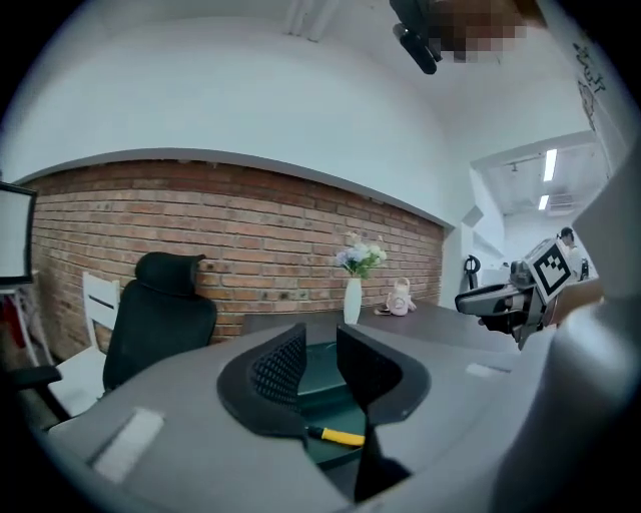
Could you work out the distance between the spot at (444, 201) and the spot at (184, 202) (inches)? 69.7 inches
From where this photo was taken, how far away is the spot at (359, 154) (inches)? 27.7 inches
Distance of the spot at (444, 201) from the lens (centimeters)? 107.8 centimeters
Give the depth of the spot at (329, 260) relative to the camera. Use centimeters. 78.7 centimeters
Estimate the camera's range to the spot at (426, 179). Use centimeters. 96.2 centimeters
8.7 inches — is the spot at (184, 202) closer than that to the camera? no
